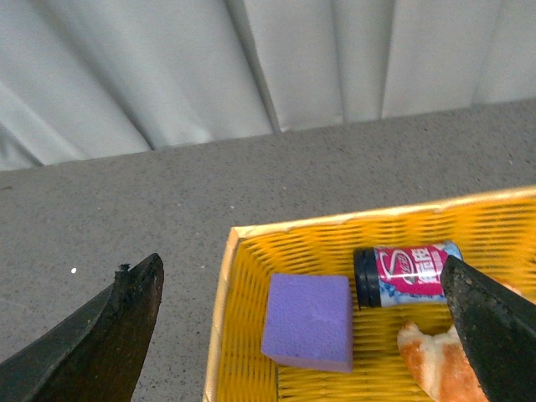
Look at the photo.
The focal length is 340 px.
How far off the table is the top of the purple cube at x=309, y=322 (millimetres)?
72

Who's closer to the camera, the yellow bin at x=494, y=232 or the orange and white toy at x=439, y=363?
orange and white toy

